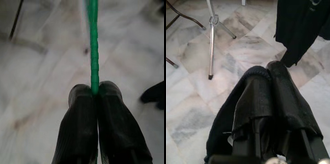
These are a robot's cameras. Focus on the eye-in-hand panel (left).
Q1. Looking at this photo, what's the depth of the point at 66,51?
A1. It's roughly 90.6 centimetres from the lens.

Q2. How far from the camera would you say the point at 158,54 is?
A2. The point at 158,54 sits about 82.7 centimetres away.

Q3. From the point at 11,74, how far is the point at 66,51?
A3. Close to 38.7 centimetres.

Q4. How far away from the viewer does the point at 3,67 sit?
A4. Around 92.0 centimetres.

